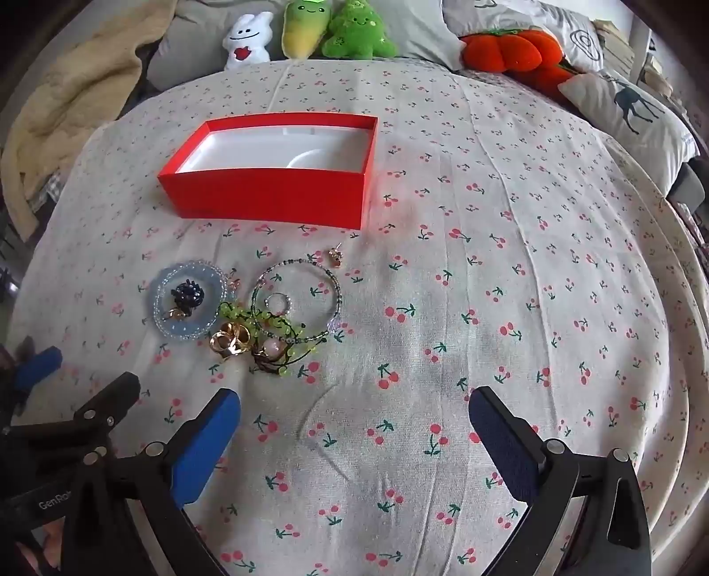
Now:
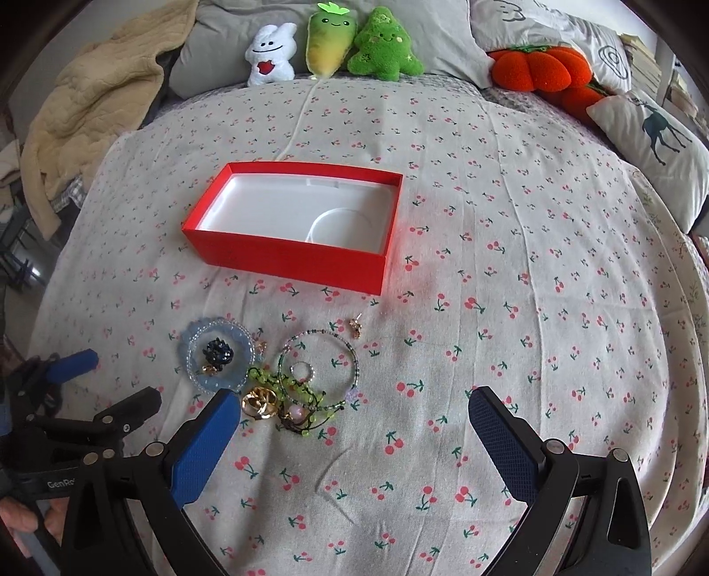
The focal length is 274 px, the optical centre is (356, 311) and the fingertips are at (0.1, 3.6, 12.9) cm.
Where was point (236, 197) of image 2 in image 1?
[214, 150]
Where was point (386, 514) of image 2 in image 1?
[388, 464]
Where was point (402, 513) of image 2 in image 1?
[407, 461]
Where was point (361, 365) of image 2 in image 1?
[343, 292]
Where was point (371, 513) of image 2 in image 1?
[369, 464]
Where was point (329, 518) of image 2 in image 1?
[317, 474]
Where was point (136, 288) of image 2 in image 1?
[108, 249]
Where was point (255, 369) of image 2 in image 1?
[226, 303]
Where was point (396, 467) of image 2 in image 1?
[394, 403]
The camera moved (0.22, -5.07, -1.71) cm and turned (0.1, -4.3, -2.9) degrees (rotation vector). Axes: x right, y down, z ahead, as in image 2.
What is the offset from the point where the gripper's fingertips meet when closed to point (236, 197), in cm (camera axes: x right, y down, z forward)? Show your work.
Match in image 1: (214, 150)
Lens distortion: too large to triangulate
Depth ≈ 23.1 cm
Right of the camera ≈ -11.6 cm
Down from the camera ≈ -11.1 cm
From the fingertips = (right, down, depth) - fingertips = (-11.6, -11.1, 23.1) - (0.1, 3.6, 12.9) = (-11.7, -14.7, 10.2) cm
If I closed now, would that point be between the fingertips? no
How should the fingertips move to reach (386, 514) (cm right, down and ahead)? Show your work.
Match in image 1: (388, 464)
Lens distortion: too large to triangulate
Depth ≈ 13.8 cm
Right of the camera ≈ 1.9 cm
Down from the camera ≈ 12.9 cm
From the fingertips = (right, down, depth) - fingertips = (1.9, 12.9, 13.8) - (0.1, 3.6, 12.9) = (1.8, 9.3, 0.9) cm
If I closed now, would that point be between the fingertips? no
